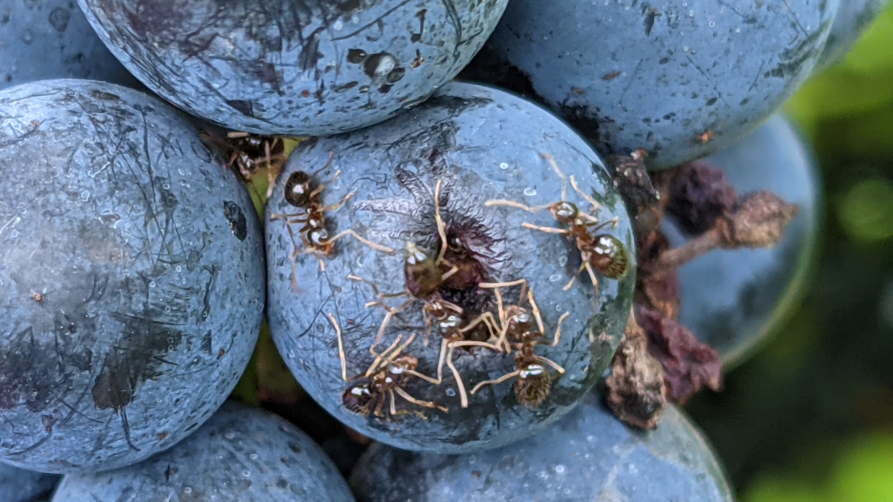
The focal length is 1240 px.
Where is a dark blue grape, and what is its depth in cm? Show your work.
Location: (480, 253)
Opposite edges: (301, 384), (593, 152)
Size in the image = sqrt((593 - 301)^2 + (384 - 152)^2) = 373 px
True size: about 1.4 cm
Distance = focal length * true size / size in the image = 1240 * 1.4 / 373 = 4.7 cm
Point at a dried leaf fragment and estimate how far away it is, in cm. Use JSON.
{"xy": [636, 381], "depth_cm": 5.4}
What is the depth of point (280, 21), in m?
0.04
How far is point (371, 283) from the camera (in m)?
0.04
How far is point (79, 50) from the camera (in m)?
0.05
